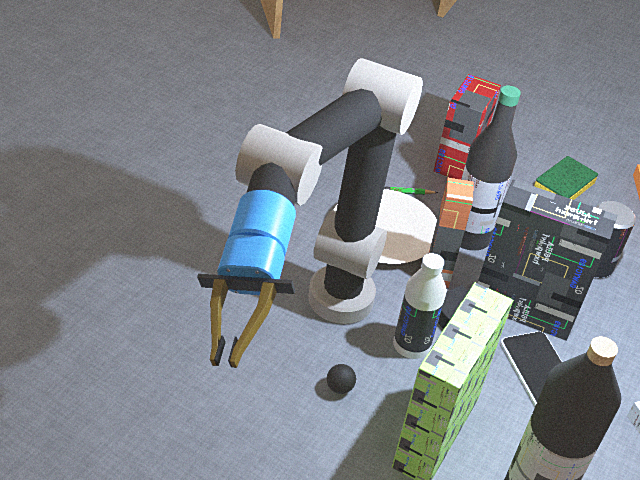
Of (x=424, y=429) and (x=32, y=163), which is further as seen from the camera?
(x=32, y=163)

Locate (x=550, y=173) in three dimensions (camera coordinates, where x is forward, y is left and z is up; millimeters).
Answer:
(1761, -425, 123)

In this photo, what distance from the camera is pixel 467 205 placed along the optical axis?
1430 millimetres

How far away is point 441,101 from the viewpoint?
1936mm

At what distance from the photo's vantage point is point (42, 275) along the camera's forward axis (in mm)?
1485

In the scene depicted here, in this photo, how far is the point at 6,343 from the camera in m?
1.383

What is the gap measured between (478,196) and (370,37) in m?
0.672

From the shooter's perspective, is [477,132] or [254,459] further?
[477,132]

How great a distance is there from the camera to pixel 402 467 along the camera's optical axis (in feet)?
4.208

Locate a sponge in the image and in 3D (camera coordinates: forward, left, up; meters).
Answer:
[567,178], at (1.755, -0.455, 0.113)

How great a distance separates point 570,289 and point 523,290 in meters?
0.073

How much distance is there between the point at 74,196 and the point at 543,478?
899 millimetres

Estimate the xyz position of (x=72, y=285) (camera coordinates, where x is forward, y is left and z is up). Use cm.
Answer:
(147.6, 38.2, -7.0)

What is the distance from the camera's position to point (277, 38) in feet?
6.689

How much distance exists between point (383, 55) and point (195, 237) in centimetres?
69.1

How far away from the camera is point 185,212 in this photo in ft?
5.319

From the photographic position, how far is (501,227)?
140.9cm

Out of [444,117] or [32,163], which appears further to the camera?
[444,117]
